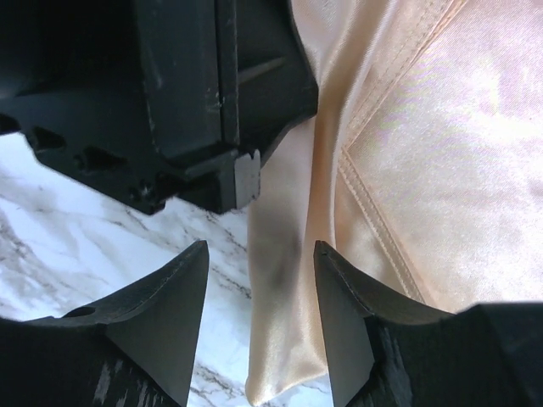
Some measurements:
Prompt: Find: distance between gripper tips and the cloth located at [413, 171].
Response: 81 mm

